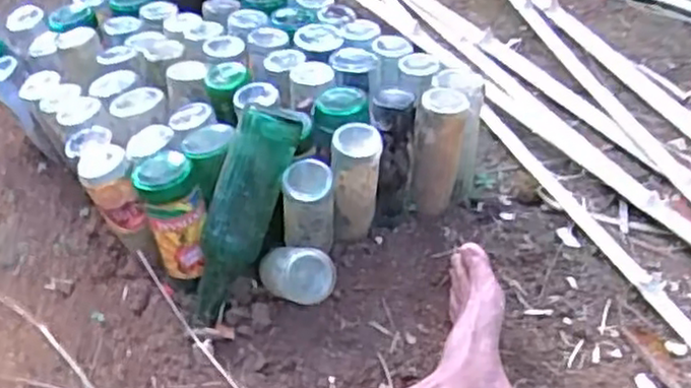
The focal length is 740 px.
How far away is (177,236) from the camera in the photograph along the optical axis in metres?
0.867

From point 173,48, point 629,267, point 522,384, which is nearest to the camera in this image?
point 522,384

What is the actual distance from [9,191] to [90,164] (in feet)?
1.202

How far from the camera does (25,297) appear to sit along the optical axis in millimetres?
1001

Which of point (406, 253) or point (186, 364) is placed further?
point (406, 253)

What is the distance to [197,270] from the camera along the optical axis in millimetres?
905

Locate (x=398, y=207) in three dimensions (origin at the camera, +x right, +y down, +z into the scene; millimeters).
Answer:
(71, 18, 988)

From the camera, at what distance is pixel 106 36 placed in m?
1.150

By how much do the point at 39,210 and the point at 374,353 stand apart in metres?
0.594

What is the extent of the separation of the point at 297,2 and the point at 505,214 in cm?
47.0

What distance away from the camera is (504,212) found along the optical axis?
3.457 ft

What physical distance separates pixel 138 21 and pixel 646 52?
0.902 m

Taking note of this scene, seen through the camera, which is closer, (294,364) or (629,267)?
(294,364)

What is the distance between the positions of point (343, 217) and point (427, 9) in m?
0.708

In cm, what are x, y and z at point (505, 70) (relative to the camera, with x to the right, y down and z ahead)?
(28.4, -21.9, 131.5)

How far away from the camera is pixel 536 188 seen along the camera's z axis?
107.5 cm

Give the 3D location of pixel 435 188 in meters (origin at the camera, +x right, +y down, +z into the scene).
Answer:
(0.118, -0.007, 0.969)

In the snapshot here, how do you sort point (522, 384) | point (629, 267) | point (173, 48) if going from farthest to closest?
1. point (173, 48)
2. point (629, 267)
3. point (522, 384)

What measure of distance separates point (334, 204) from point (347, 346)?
0.576 ft

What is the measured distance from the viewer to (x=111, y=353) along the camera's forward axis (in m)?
0.913

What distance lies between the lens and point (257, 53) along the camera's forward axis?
105.8 centimetres

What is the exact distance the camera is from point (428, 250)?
0.974 meters
